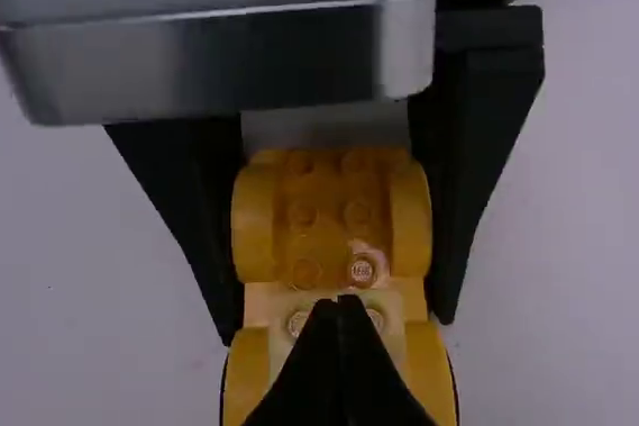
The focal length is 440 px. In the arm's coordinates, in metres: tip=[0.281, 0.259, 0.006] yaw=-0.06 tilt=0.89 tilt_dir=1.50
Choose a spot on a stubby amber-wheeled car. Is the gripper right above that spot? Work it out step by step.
Stubby amber-wheeled car: pixel (330, 241)
Spot straight below the gripper: (339, 336)
Offset right in the image ~ -0.002 m
Offset up in the image ~ 0.021 m
Image right, in the arm's axes = (cos(yaw), sin(yaw)) = (cos(-0.06), sin(-0.06)) = (0.998, -0.060)
Image up, in the arm's axes = (-sin(yaw), cos(yaw)) = (0.060, 0.998)
Move = offset right * image right + offset up * image up = -0.002 * (0.998, -0.060) + 0.021 * (0.060, 0.998) = (-0.001, 0.021) m
Goal = tip + move = (0.281, 0.259) + (-0.001, 0.021) = (0.280, 0.280) m
Length of the move = sqrt((-0.001)**2 + 0.021**2) = 0.021 m
Lined up (within 0.02 m)? 0.021 >= 0.02, so no
